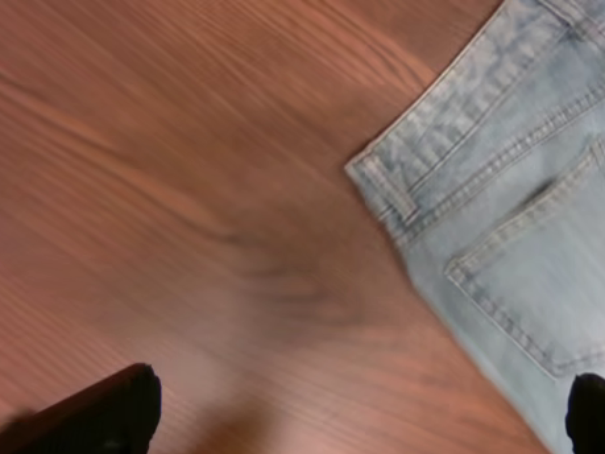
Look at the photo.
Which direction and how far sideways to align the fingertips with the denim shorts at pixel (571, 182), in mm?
134 mm right.
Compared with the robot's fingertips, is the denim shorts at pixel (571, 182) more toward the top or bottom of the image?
Top.
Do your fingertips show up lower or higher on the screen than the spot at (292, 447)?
Higher.
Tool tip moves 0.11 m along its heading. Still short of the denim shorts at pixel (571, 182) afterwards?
Yes.
